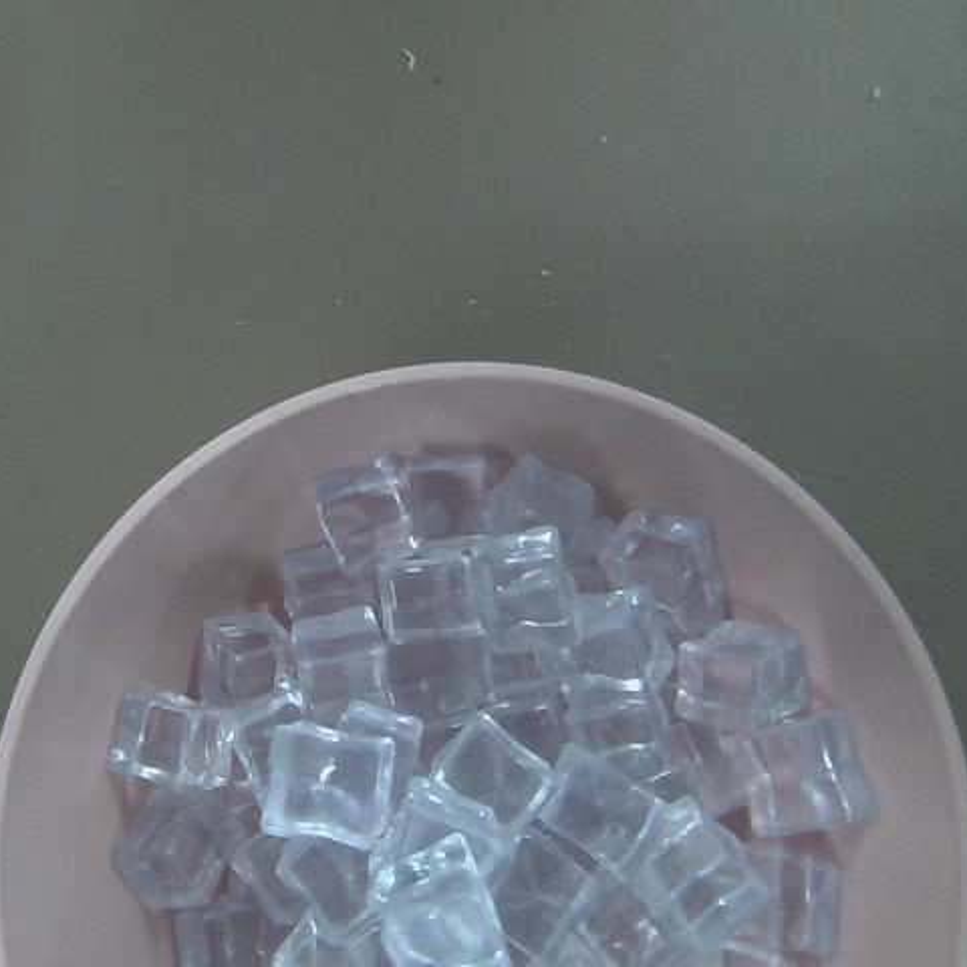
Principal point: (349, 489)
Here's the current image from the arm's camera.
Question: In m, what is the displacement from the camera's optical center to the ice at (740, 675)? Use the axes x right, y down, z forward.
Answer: [0.094, 0.045, 0.226]

